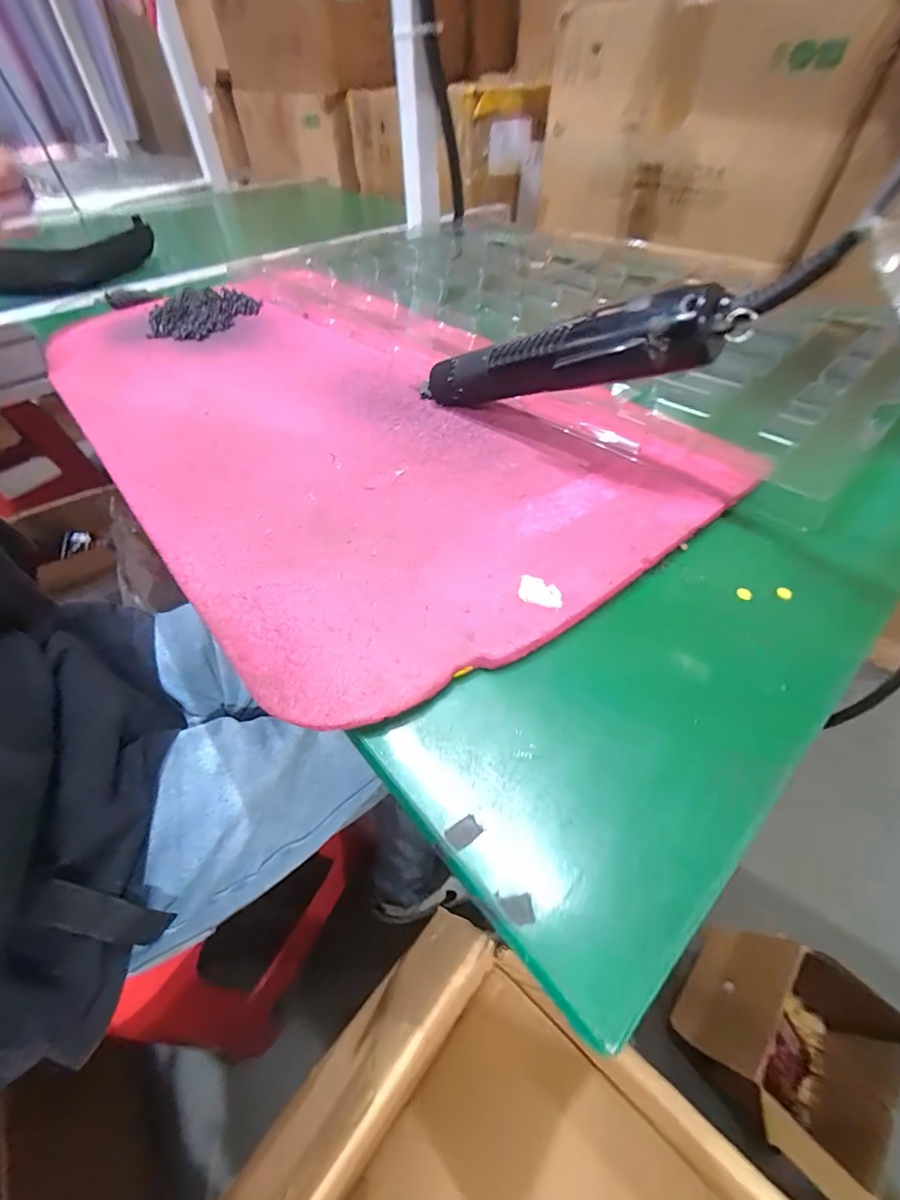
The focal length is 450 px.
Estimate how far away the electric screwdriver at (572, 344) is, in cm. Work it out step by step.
Opposite edges: (424, 394), (745, 313)
Actual size across the view: about 20.7 cm
Size in pixels = sqrt((745 - 424)^2 + (394 - 313)^2) = 331 px
Distance = focal length * actual size / size in pixels = 450 * 20.7 / 331 = 28.1 cm
